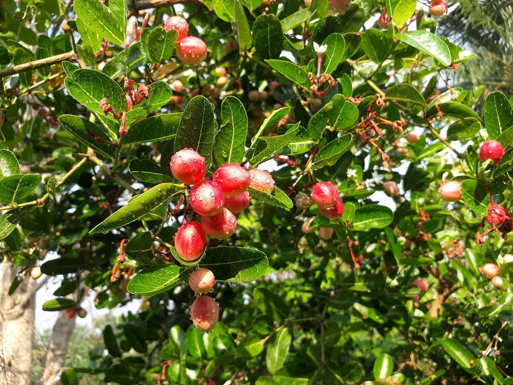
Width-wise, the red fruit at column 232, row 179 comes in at 0.017 meters.
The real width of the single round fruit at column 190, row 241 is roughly 0.017 meters.
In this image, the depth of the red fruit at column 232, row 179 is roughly 0.298 meters.
